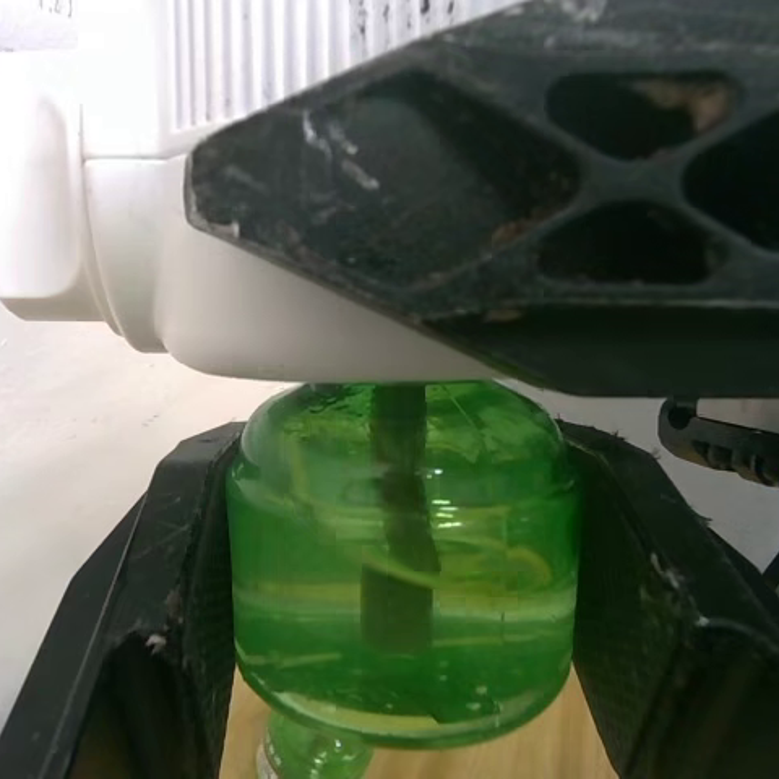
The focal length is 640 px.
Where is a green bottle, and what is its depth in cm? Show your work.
Pixel: (403, 515)
Edges: (232, 569), (576, 563)
Size in the image = √((576 − 232)² + (569 − 563)²) = 344 px
Physical size ≈ 3.8 cm
Depth = focal length × physical size / size in the image = 640 × 3.8 / 344 = 7.1 cm
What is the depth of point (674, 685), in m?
0.06
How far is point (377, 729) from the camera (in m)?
0.07
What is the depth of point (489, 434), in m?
0.07
